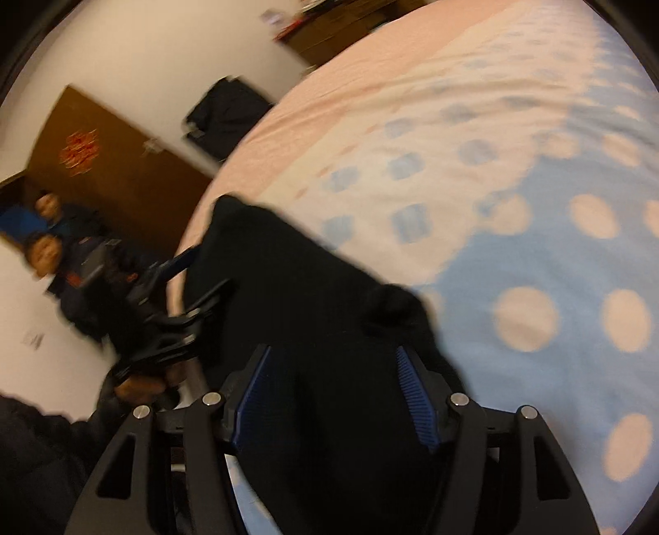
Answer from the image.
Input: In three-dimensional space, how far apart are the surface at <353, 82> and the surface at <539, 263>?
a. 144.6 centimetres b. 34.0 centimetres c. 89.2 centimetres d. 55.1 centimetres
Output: b. 34.0 centimetres
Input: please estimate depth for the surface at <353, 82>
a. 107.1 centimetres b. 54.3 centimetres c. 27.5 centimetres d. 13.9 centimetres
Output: c. 27.5 centimetres
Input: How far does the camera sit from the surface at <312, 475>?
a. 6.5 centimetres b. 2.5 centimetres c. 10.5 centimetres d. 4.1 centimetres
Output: c. 10.5 centimetres
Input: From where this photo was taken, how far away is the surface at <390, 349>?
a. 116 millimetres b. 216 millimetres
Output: a. 116 millimetres
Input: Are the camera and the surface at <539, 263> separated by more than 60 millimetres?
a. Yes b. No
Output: a. Yes
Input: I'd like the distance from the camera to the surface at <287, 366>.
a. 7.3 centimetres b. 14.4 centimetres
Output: b. 14.4 centimetres
